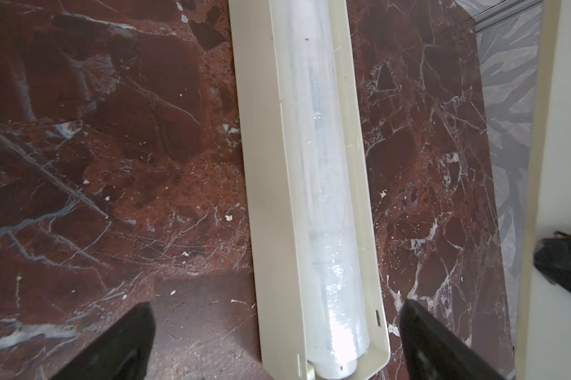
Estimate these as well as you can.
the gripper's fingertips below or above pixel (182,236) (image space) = Below
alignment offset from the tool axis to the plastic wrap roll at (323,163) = Right by 34 millimetres / up by 9 millimetres
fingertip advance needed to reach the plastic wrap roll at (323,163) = 103 millimetres
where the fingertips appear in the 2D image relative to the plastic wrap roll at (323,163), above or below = Below
